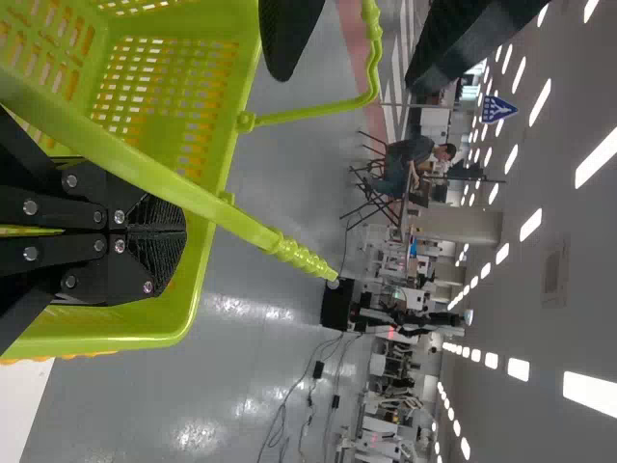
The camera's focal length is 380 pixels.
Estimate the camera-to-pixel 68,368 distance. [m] Roughly 1.28 metres.
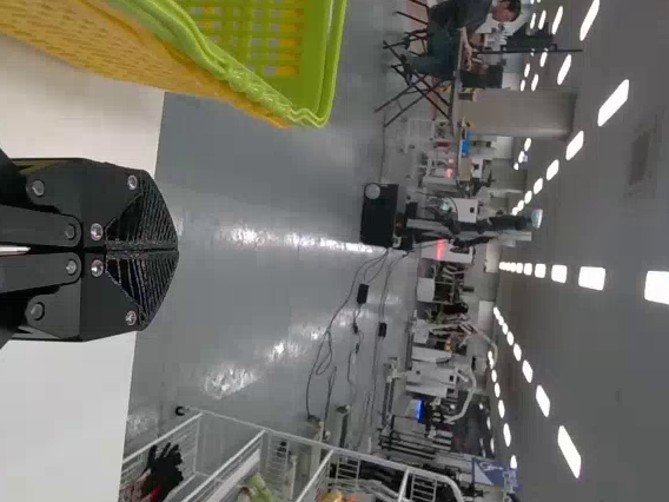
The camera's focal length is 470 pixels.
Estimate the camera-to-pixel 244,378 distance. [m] Roughly 2.42 metres.
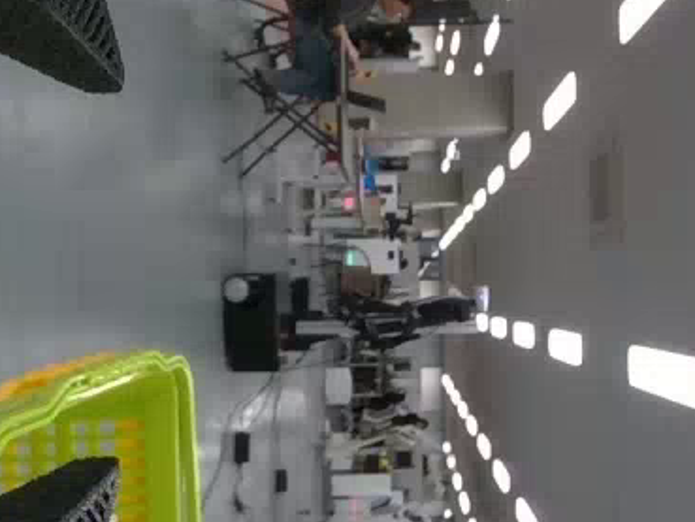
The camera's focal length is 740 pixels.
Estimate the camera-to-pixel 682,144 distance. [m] Roughly 4.07 metres.
